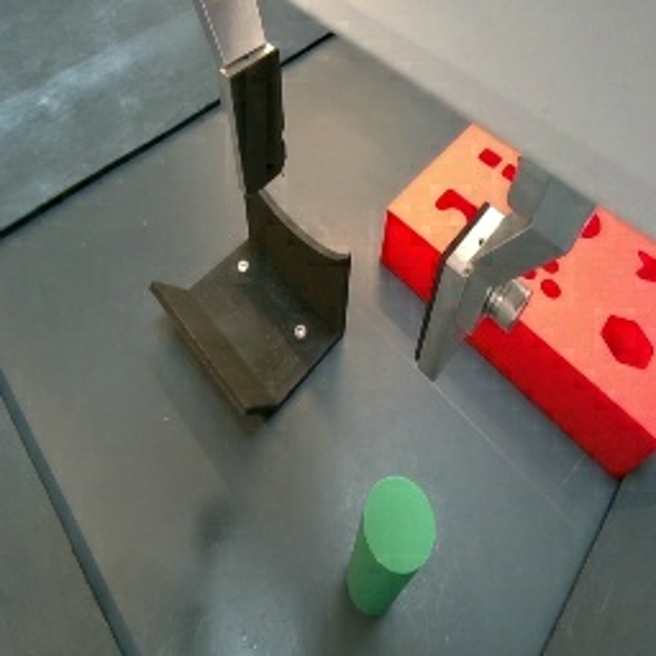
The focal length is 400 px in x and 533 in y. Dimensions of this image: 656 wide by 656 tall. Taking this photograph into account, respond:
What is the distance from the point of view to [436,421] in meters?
0.311

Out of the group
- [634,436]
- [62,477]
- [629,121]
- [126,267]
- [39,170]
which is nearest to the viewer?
[629,121]

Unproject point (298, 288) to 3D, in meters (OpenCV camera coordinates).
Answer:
(-0.019, -0.026, 0.353)

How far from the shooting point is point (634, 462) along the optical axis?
0.903 feet

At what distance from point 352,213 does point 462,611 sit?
0.280 meters

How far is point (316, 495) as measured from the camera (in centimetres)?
28.5

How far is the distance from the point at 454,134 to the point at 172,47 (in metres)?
0.341

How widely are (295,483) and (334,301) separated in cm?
10.8

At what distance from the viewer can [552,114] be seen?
2.41 inches

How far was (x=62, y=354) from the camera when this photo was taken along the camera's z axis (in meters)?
0.332

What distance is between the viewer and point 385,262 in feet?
1.243

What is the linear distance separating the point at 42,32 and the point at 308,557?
45.3 centimetres

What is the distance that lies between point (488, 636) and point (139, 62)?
0.519 metres

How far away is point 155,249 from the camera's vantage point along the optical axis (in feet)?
1.267

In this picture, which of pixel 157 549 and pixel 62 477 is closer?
pixel 157 549

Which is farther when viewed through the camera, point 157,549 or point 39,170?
point 39,170

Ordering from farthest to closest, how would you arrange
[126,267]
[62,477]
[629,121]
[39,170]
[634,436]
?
[39,170] > [126,267] > [62,477] > [634,436] > [629,121]

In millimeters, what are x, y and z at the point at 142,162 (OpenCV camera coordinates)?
(-199, -139, 444)

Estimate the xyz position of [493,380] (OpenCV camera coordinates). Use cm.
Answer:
(14.2, 3.3, 32.8)

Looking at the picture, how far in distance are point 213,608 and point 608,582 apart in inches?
9.64

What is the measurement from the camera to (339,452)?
0.299 metres

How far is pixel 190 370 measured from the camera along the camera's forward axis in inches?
12.91

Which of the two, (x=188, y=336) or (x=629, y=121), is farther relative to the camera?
(x=188, y=336)
